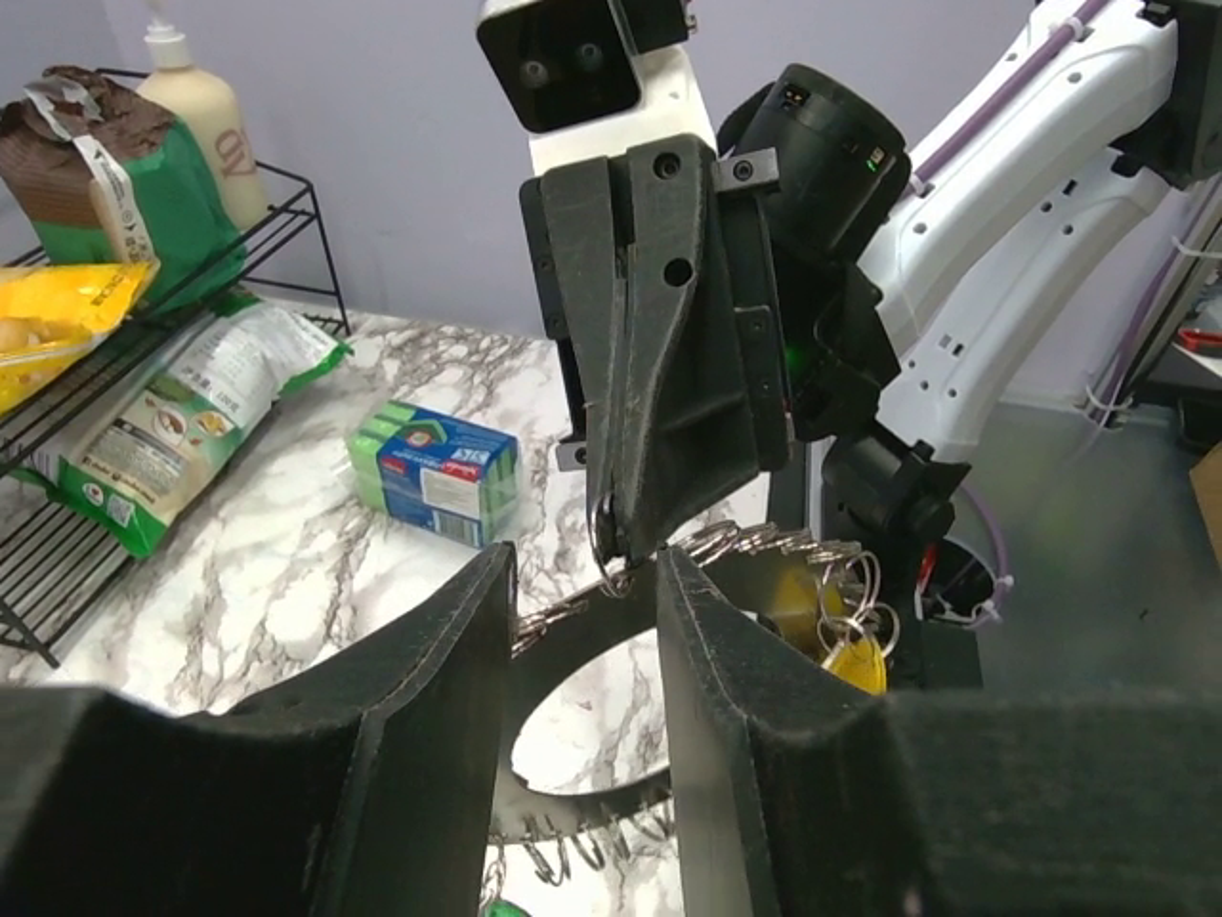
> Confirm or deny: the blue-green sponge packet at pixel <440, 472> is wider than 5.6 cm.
Yes
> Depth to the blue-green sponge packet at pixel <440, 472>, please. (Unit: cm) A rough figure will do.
56 cm
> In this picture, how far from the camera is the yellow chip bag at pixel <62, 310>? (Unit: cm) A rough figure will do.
49 cm
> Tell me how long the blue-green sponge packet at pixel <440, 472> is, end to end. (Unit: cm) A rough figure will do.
14 cm
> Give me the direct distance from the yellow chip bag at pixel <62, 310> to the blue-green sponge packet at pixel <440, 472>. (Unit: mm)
266 mm
